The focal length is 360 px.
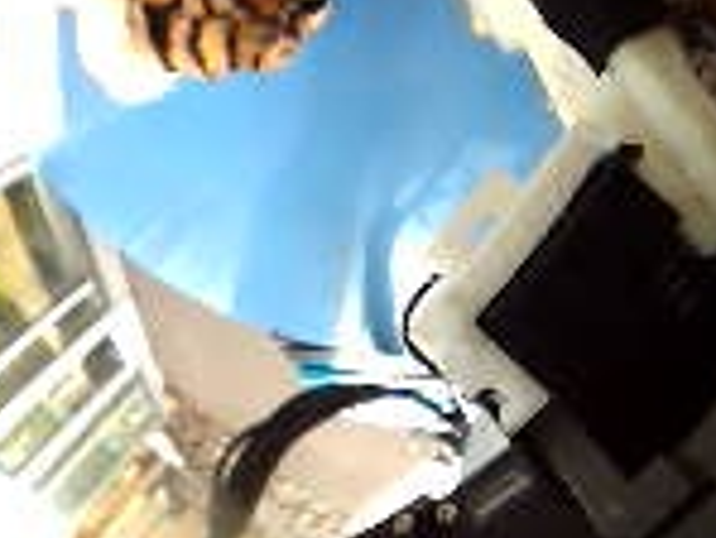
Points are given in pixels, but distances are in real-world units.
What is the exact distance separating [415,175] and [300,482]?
15.528ft

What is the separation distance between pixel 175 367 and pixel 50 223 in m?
1.93

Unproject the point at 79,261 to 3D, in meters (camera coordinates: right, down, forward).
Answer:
(-1.838, 0.023, 2.024)

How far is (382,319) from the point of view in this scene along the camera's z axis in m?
0.29

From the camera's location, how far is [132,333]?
285.9 cm

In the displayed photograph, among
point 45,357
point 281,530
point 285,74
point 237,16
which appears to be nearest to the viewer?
point 237,16

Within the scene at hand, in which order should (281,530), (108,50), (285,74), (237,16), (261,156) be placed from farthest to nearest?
(281,530)
(261,156)
(285,74)
(108,50)
(237,16)

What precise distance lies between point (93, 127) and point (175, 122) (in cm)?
13.1

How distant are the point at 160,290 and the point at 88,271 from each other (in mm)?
533

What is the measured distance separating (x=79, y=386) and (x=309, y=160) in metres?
3.56

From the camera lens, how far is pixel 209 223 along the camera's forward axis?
0.989 feet

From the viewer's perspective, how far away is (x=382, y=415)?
1.580 feet

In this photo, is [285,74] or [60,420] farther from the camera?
[60,420]

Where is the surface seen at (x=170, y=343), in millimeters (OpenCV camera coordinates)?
(-1565, 684, 2881)

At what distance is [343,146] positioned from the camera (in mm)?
201

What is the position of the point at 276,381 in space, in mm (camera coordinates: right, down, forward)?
(-517, 751, 2347)

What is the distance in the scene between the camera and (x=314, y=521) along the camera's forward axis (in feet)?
15.17

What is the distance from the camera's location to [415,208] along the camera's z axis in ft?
0.69

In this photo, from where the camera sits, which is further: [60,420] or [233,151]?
[60,420]

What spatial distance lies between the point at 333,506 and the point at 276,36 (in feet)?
16.95

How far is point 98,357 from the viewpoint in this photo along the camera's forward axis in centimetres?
268.9

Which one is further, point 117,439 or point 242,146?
point 117,439

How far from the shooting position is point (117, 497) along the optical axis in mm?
3996
